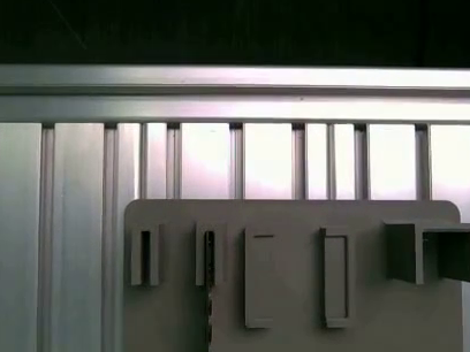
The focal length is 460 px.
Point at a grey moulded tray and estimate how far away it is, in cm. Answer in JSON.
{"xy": [339, 293], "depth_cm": 26.8}
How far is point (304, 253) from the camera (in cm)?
27.8
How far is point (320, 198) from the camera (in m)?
0.29
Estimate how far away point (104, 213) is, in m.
0.28
